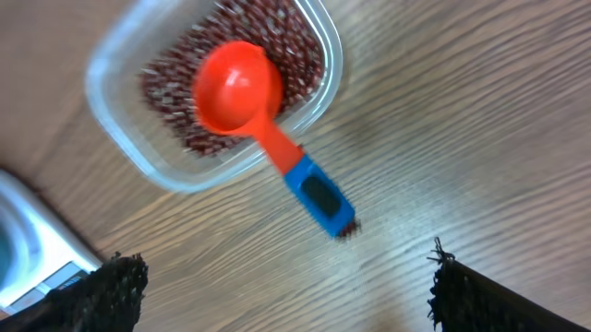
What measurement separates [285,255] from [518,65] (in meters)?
0.260

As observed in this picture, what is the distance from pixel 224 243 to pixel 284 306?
101 millimetres

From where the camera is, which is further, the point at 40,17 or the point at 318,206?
the point at 40,17

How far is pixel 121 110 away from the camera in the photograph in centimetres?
20.9

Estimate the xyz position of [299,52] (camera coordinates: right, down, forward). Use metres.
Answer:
(0.005, -0.078, 0.207)

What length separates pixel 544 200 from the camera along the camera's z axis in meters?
0.254

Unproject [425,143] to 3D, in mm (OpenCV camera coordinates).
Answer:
(112, -18, 252)

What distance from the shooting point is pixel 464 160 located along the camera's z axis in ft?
0.827

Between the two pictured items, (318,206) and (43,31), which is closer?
(318,206)

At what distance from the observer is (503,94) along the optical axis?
23.1 cm

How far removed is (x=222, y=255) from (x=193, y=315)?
10.2cm

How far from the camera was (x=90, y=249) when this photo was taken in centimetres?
34.4

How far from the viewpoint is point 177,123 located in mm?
239

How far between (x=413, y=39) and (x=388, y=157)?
9.6cm

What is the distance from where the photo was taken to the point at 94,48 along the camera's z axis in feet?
0.864

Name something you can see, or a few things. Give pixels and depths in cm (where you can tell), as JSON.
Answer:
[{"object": "red-orange scoop", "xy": [241, 88], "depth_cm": 21.9}, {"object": "clear plastic tub", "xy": [112, 121]}]

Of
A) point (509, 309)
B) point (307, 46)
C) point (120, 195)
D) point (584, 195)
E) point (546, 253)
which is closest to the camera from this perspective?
point (509, 309)

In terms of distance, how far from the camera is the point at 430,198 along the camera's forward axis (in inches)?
10.54
